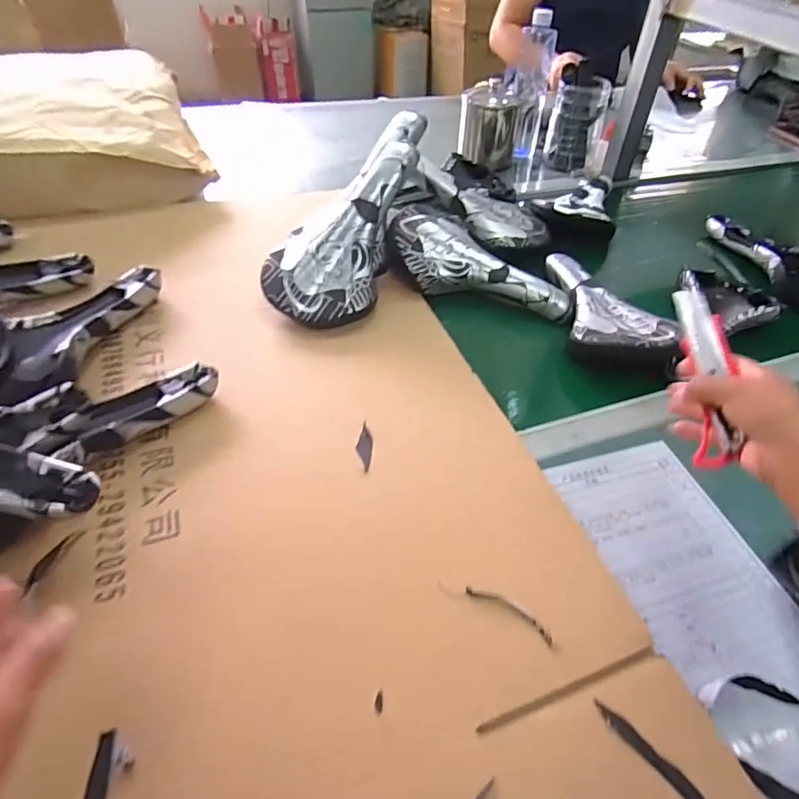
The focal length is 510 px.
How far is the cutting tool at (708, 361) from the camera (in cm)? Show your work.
Edges: (691, 281), (716, 469)
True span across the line of sight ≈ 15.2 cm
Apparent span = √((716 - 691)² + (469 - 281)²) = 190 px
Distance = focal length × true span / apparent span = 510 × 15.2 / 190 = 40.8 cm
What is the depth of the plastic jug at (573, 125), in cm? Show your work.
Edges: (594, 76), (571, 173)
True span across the line of sight ≈ 18.9 cm
Apparent span = √((594 - 571)² + (173 - 76)²) = 100 px
Distance = focal length × true span / apparent span = 510 × 18.9 / 100 = 96.4 cm
